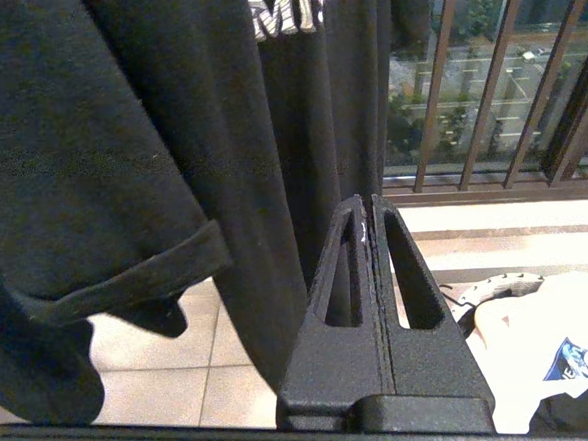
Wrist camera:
### How far is the spot at pixel (x=468, y=59) from where the picture was taken? Say it as you would aloud.
Eight hundred sixty-five millimetres.

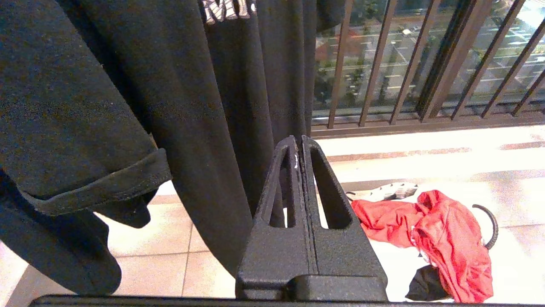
### How far is the spot at pixel (x=399, y=59) from where the picture was taken? Say it as you would aloud.
Nine hundred seventy-six millimetres.

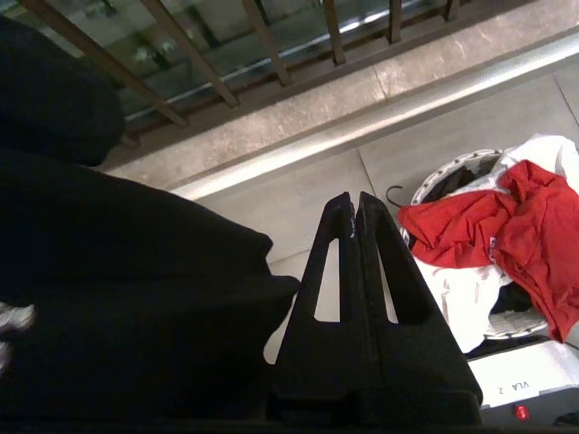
### How far is the spot at pixel (x=499, y=19) from where the picture was taken? Say it as you would aloud.
Eight hundred sixty-six millimetres.

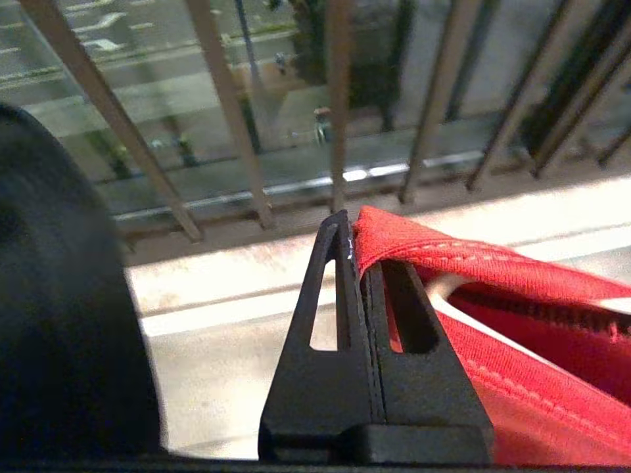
### How far is the spot at pixel (x=231, y=280) from where the picture was taken? Say it as you would aloud.
Eight hundred six millimetres.

